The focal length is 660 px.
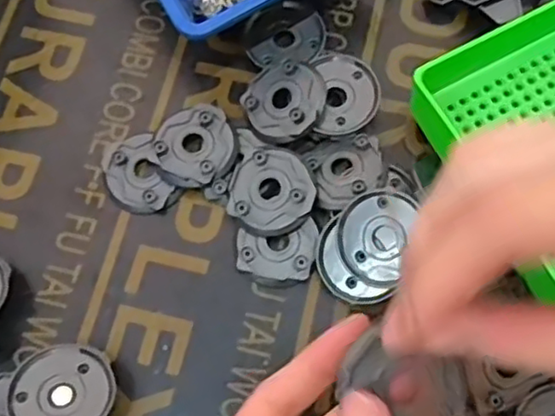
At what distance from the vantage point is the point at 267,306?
30.2 cm

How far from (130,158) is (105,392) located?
0.111 m

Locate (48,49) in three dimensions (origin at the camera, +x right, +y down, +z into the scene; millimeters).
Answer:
(-122, -84, 353)

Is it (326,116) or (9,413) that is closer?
(9,413)

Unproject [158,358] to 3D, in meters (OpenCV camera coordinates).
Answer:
(-0.054, 0.068, 0.298)

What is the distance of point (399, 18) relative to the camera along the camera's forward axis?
0.351m

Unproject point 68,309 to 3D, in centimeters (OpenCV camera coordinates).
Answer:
(-9.7, 4.7, 30.7)

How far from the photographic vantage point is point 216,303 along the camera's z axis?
0.305 meters

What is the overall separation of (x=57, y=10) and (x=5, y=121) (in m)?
0.069

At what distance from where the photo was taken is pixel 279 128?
319mm

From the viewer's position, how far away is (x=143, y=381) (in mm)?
295

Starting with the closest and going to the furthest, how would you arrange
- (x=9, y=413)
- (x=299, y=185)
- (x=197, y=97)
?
(x=9, y=413), (x=299, y=185), (x=197, y=97)

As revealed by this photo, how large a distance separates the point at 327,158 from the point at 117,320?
0.124 m

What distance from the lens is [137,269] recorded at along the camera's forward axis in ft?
1.023

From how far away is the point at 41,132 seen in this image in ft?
1.113

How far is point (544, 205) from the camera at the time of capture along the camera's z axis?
0.140 meters

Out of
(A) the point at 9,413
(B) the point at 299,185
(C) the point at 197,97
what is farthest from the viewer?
(C) the point at 197,97

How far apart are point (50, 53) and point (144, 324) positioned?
156mm

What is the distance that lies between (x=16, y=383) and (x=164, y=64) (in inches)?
6.80

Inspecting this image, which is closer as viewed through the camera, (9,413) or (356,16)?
(9,413)

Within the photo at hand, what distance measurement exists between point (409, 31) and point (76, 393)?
243 mm

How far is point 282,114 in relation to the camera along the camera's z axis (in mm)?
319

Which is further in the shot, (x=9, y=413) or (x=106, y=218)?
(x=106, y=218)
